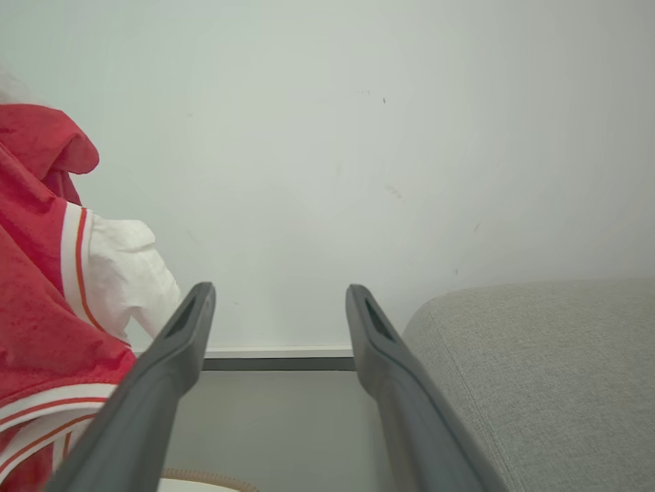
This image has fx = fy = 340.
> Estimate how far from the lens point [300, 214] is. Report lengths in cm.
69.7 cm
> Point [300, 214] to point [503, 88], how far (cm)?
42.0 cm
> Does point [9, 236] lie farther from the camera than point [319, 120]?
no
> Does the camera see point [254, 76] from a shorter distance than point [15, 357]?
no
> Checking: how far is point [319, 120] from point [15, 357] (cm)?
58.0 cm
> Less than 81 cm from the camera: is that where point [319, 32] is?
yes
